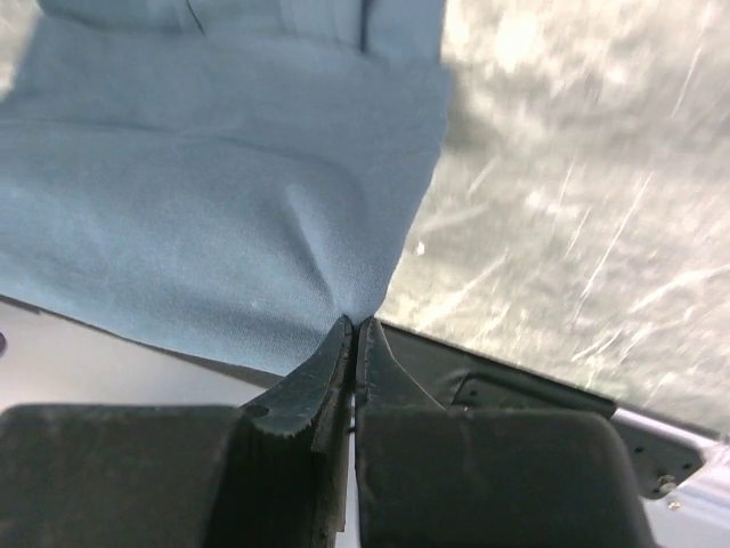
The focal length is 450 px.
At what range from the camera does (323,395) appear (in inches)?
3.28

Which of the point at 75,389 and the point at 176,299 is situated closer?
the point at 176,299

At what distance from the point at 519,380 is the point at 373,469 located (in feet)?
1.146

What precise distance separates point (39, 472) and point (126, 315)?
15.1cm

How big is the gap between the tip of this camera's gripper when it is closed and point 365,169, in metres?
0.093

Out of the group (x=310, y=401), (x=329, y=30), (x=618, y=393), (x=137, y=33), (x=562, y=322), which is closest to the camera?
(x=310, y=401)

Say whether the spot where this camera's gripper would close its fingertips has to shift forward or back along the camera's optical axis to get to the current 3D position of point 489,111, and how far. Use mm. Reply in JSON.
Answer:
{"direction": "forward", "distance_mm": 104}

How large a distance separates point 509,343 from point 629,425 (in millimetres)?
124

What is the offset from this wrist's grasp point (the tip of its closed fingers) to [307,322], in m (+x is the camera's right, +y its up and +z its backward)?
(-0.017, 0.001, -0.002)

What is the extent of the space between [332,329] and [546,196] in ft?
0.642

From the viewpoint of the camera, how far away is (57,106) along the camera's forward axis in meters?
0.247

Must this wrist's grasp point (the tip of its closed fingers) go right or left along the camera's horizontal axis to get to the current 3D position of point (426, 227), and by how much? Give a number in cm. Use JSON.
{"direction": "right", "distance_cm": 4.0}

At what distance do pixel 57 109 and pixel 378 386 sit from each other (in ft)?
0.862

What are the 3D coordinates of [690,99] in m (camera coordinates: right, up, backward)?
(0.164, 0.089, -0.230)

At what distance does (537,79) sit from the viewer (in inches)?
9.44

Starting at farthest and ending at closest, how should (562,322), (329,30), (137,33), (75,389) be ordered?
(75,389) > (562,322) > (137,33) > (329,30)

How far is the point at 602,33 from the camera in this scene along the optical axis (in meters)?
0.222

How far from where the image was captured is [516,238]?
291 mm

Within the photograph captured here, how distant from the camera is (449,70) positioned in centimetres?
24.4

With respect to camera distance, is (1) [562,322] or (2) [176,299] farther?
(1) [562,322]

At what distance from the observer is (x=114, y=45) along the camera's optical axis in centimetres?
25.7

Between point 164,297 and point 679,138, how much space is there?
267mm

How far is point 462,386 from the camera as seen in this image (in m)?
0.365

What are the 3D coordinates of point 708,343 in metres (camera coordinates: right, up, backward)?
(0.229, -0.049, -0.304)

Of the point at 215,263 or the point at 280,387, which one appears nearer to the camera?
the point at 280,387

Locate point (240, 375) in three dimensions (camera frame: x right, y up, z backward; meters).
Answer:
(-0.127, -0.097, -0.423)

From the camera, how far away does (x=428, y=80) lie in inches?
9.30
